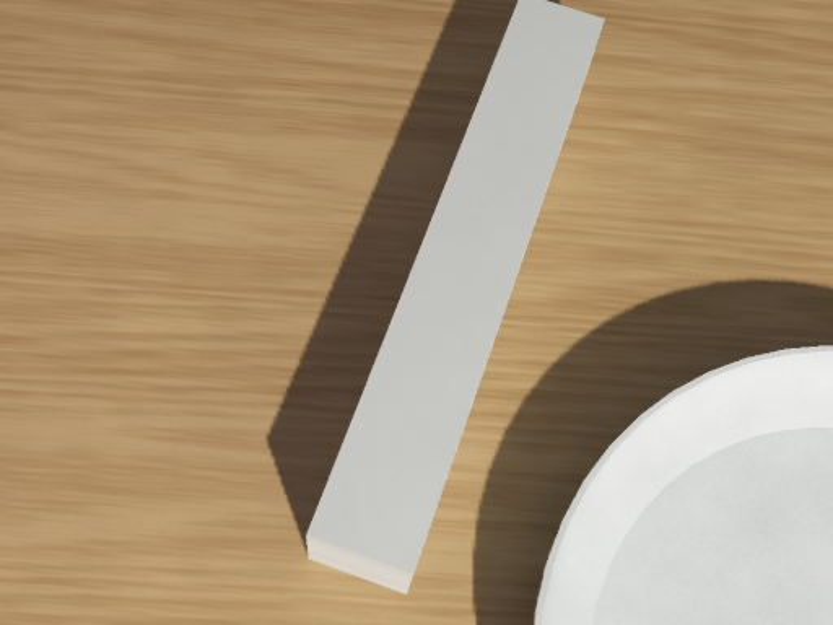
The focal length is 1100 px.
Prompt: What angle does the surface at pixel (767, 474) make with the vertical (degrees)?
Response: 90 degrees

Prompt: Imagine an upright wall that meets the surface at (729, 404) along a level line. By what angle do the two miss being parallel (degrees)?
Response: 49 degrees

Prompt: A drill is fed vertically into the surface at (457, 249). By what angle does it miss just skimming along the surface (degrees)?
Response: 90 degrees

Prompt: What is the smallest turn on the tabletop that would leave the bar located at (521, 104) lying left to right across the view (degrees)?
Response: 71 degrees

